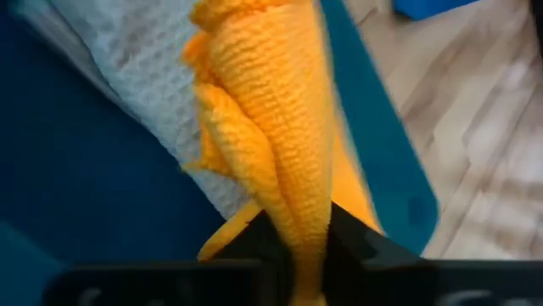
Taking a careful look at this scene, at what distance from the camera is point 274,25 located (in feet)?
0.21

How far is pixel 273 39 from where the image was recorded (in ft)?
0.21

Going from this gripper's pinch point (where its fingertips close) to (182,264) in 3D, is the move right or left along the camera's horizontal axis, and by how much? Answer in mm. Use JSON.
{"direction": "left", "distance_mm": 22}

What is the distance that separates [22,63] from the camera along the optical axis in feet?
0.38

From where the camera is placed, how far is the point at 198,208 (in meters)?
0.16

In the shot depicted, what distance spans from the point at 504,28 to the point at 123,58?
47.5 centimetres

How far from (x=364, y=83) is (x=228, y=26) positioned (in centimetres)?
11.4

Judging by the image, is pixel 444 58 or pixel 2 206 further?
pixel 444 58

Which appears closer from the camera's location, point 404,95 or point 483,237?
point 404,95

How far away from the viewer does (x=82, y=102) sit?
0.13 m

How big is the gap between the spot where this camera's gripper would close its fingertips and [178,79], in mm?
78

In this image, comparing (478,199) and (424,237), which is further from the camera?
(478,199)

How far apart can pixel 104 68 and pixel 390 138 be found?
0.525 ft

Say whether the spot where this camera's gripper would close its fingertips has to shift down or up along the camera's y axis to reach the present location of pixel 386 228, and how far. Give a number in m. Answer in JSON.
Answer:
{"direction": "down", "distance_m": 0.033}

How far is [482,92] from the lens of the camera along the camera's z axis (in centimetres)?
34.7

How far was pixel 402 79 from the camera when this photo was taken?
0.854 ft

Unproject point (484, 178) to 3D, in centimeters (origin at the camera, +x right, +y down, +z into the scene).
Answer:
(28.1, 3.0, 36.2)

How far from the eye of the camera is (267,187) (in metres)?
0.07

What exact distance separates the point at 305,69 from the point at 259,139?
2.1 cm

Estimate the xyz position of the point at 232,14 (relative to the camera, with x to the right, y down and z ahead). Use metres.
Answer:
(-0.010, -0.033, 0.063)

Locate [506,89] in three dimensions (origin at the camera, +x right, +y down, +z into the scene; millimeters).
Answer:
(331, -94, 386)

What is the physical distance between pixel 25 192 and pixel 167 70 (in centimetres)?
8.1

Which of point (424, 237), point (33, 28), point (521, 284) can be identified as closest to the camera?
point (521, 284)

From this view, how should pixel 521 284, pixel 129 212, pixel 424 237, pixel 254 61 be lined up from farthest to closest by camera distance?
pixel 424 237
pixel 129 212
pixel 254 61
pixel 521 284

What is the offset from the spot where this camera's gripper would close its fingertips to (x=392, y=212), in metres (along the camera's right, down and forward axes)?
(0.076, 0.022, 0.089)

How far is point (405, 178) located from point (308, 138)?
0.15 m

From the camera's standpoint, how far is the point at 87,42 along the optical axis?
4.37 inches
